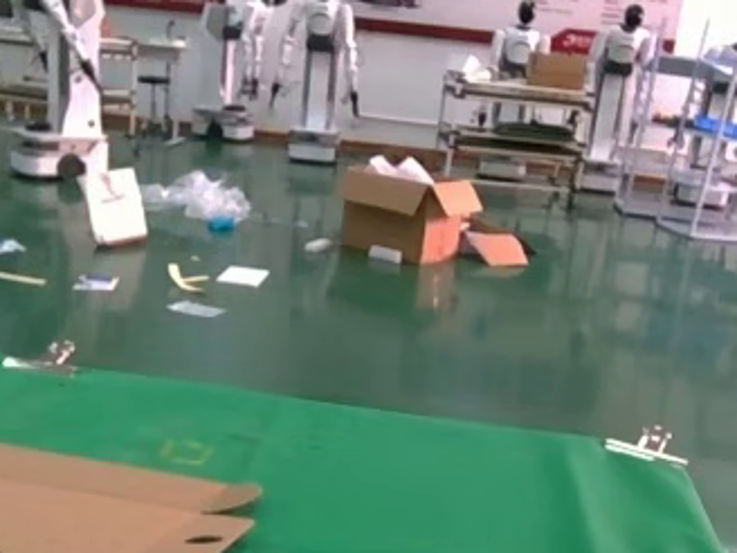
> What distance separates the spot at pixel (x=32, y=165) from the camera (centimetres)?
587.1 centimetres
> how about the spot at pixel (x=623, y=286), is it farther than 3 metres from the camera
yes
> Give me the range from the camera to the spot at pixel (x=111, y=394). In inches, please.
33.0 inches
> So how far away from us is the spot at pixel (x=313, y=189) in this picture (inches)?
243.7 inches
